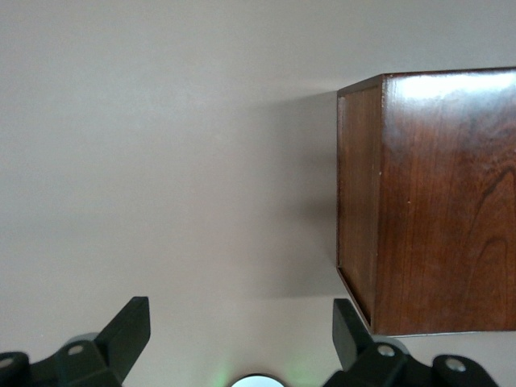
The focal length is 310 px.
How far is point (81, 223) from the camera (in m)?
0.612
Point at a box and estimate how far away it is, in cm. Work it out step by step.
Pixel: (435, 202)
Opposite edges: (426, 72), (426, 332)
Size in pixels = 332 - 72 = 260 px
Real size ≈ 34.0 cm
Depth = focal length × real size / size in pixels = 310 × 34.0 / 260 = 40.5 cm
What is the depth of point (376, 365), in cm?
9.8
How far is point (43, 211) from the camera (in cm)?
60.5
